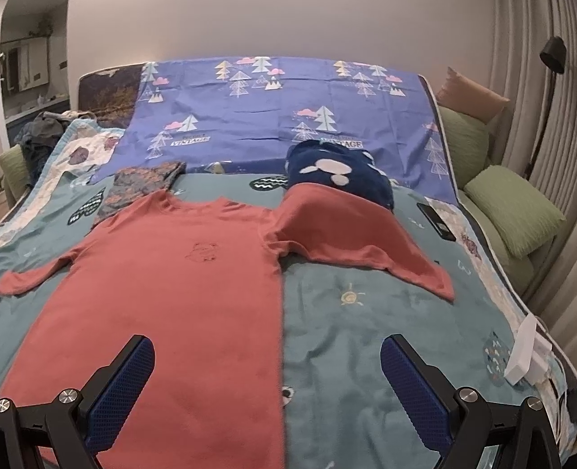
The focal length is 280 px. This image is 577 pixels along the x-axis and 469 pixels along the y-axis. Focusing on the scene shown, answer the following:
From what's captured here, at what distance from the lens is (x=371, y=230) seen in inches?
17.34

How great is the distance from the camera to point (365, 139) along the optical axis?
3.494 ft

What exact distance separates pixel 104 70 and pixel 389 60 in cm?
153.7

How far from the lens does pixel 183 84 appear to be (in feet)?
3.811

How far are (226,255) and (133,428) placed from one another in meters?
0.287

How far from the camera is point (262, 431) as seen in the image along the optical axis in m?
0.207

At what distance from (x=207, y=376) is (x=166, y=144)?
101.2 centimetres

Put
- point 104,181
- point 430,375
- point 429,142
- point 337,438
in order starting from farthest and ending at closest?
point 429,142 → point 104,181 → point 337,438 → point 430,375

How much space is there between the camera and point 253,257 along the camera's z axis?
0.422 m

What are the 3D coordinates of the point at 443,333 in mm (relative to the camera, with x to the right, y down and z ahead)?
(226, 136, 337)

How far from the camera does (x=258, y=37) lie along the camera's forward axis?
1176 millimetres

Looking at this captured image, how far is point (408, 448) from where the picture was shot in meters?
0.195

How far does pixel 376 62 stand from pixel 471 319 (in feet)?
4.542

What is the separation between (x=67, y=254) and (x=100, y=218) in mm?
166

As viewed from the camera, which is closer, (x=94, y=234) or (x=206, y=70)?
(x=94, y=234)

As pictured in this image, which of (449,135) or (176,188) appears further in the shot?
(449,135)

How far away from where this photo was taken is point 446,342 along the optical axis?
1.059 feet

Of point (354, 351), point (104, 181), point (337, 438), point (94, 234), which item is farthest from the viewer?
point (104, 181)

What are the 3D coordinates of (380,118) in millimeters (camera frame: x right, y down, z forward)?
(418, -524, 1121)

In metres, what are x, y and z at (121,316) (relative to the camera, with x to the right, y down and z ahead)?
(-0.215, 0.103, 0.300)

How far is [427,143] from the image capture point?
110.1 centimetres

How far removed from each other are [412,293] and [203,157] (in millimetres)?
823

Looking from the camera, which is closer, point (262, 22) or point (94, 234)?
point (94, 234)
